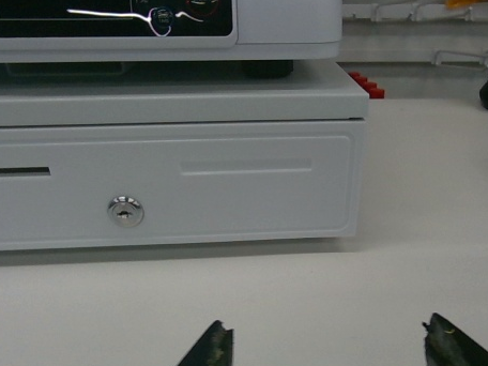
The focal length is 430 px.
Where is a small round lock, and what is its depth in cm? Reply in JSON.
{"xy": [125, 211], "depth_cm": 27.4}
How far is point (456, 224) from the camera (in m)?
0.352
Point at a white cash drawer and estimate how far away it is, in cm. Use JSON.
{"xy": [150, 184], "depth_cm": 26.9}
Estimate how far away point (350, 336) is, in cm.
24.1
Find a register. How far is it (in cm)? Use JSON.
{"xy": [139, 14], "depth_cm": 23.0}
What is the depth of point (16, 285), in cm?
27.5
